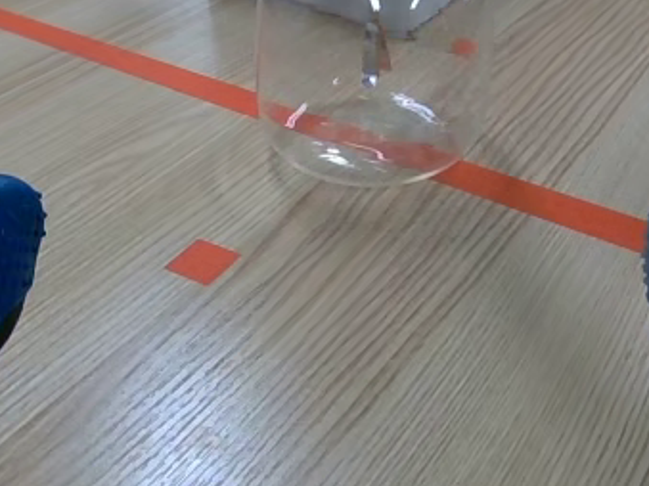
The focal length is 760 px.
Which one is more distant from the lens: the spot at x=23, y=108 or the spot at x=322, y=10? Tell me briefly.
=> The spot at x=23, y=108 is farther.
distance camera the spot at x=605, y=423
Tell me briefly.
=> Approximately 212mm.
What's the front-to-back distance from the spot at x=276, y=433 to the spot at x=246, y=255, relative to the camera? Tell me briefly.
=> The spot at x=246, y=255 sits 60mm further back.
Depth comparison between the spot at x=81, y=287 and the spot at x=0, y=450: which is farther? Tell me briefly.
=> The spot at x=81, y=287 is more distant.
